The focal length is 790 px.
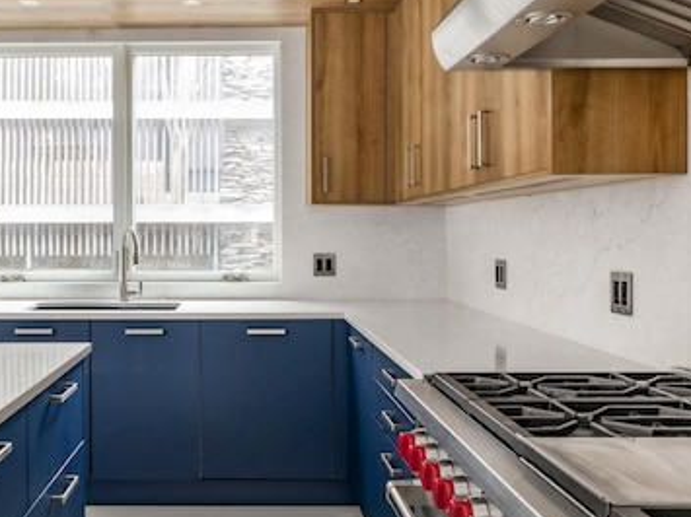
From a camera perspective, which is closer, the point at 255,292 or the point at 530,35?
the point at 530,35

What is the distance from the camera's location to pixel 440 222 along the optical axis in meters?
4.13

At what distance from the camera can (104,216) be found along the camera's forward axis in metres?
4.00

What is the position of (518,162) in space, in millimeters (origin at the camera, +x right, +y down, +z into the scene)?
(448, -254, 2167)

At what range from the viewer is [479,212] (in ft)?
11.8

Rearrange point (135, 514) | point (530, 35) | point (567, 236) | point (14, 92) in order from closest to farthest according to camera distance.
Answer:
point (530, 35)
point (567, 236)
point (135, 514)
point (14, 92)

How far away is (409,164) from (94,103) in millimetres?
1733

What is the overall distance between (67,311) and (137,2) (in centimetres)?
143

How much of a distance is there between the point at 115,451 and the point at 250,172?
1564mm

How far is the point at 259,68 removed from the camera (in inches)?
161

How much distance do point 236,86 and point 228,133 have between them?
0.80ft

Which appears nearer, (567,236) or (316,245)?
(567,236)

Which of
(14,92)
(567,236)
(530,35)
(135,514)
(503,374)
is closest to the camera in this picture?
(530,35)

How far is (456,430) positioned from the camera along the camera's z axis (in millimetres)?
1405

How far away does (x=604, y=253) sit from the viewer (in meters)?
2.44

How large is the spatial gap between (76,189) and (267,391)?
4.94 ft

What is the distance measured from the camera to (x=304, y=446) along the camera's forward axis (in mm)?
3504

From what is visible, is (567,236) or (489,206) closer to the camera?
(567,236)

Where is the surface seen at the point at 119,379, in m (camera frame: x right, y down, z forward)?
(-0.98, 0.53, 3.37)

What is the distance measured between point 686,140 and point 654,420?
87cm

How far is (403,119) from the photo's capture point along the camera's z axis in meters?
3.49

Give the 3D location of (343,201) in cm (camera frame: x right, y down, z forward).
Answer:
(-2, -27, 373)

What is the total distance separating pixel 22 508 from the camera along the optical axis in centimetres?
172
